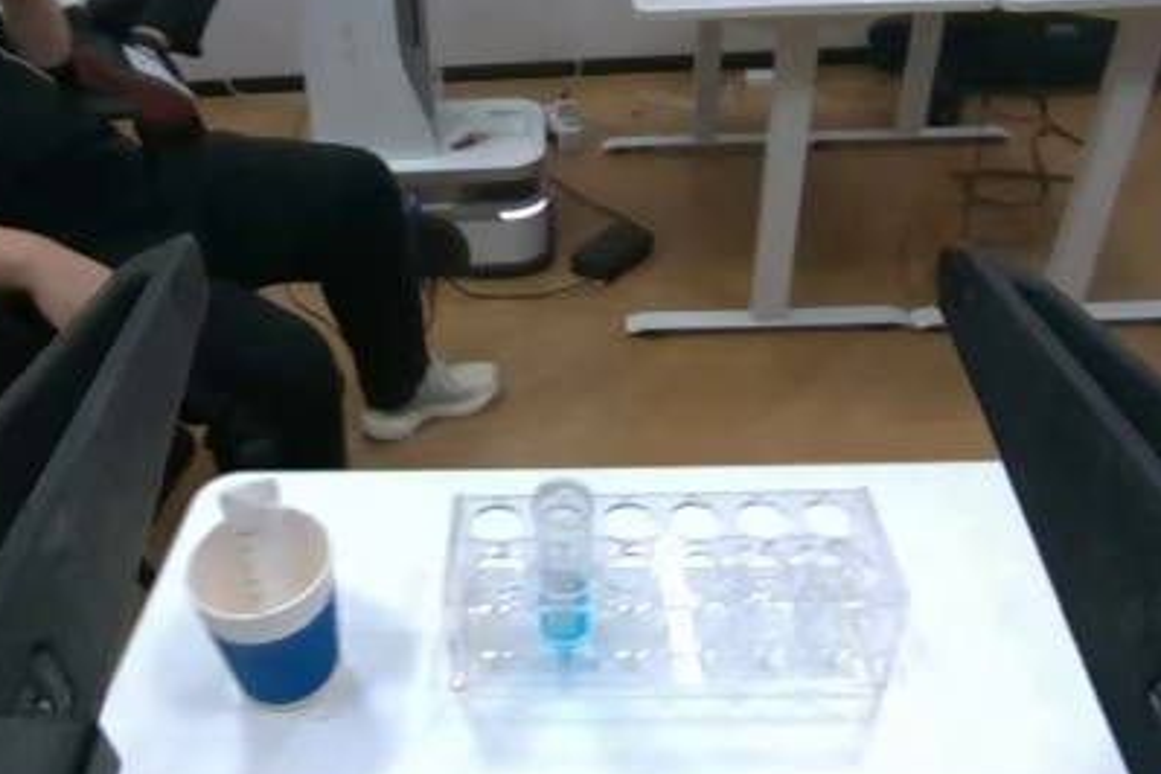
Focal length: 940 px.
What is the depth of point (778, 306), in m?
1.957
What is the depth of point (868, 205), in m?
2.447
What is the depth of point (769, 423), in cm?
175.7
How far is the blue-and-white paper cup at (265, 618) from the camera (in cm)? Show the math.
Actual size ≈ 11.9 cm
Opposite edges: (251, 484), (275, 706)
Size in the image = √((275 - 251)² + (706 - 484)²) = 223 px
Depth = focal length · actual size / size in the image = 940 · 11.9 / 223 = 50.2 cm
